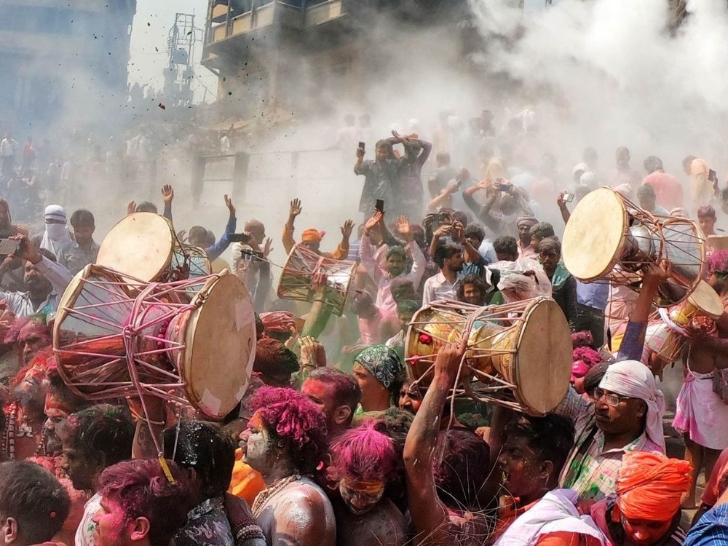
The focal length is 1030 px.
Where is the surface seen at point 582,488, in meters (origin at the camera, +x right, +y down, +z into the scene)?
(0.77, 0.77, 3.74)

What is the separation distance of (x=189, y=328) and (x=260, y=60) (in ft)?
84.8

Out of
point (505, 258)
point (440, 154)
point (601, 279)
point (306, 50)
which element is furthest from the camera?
point (306, 50)

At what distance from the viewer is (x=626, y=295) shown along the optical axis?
6552mm

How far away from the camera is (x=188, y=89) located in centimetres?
3810

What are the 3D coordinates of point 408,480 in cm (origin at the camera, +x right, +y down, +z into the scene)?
(14, 68, 338)

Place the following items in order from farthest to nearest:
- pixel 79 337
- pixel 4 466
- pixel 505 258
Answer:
pixel 505 258
pixel 79 337
pixel 4 466

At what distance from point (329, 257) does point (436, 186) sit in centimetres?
571

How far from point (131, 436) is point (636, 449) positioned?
179 cm

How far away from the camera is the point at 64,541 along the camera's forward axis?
3.41m

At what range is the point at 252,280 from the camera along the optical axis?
924 cm

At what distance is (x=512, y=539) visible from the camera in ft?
9.52

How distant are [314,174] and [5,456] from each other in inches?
553

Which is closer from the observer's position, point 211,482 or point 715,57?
point 211,482

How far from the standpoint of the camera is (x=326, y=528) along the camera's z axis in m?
3.21

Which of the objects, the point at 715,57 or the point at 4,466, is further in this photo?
the point at 715,57

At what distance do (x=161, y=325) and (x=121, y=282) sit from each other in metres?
0.47

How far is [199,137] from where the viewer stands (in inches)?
1047

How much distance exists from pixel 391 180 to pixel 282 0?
16782 millimetres

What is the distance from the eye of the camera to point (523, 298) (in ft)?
17.8

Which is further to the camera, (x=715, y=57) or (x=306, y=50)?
(x=306, y=50)

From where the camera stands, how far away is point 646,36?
17280mm

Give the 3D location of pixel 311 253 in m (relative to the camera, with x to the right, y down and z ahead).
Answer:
(-0.41, -0.15, 7.93)
